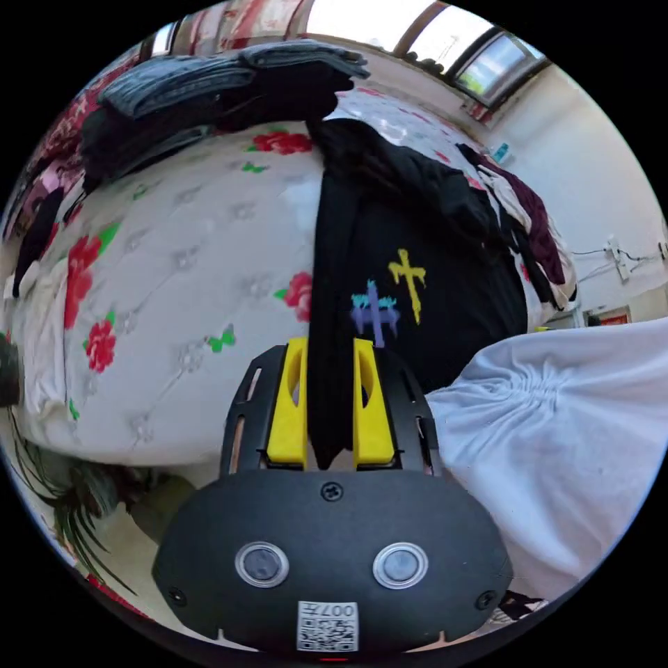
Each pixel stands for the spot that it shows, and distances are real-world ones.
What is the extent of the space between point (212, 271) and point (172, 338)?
0.12m

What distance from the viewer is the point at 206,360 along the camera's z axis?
0.783 feet

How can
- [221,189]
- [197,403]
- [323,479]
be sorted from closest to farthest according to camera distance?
[323,479], [197,403], [221,189]

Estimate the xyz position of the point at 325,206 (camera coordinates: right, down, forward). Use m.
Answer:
(-0.021, -0.252, 0.319)

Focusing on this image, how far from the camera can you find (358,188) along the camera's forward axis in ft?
1.12

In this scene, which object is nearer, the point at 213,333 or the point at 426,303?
the point at 213,333

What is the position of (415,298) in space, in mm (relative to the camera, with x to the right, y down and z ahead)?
(144, -77, 338)

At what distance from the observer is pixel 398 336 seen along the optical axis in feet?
1.03

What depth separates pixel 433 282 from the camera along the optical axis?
0.36 m

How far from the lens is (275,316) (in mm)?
281

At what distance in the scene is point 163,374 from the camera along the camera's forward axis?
0.21 meters

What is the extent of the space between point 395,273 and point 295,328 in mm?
202

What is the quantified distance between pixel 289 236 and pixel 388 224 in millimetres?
199

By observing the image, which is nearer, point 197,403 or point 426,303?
point 197,403

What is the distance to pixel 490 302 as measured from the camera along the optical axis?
41.0 cm

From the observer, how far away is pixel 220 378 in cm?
24.0

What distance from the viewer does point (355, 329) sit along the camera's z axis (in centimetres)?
29.3

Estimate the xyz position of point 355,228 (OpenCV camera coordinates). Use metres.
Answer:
(0.035, -0.203, 0.324)

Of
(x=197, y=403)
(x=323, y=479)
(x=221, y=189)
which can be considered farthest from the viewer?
(x=221, y=189)

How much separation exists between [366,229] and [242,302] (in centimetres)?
25.3

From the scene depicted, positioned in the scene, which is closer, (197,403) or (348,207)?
(197,403)

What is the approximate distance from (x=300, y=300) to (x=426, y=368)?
0.25 metres

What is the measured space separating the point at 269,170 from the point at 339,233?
25.0 cm
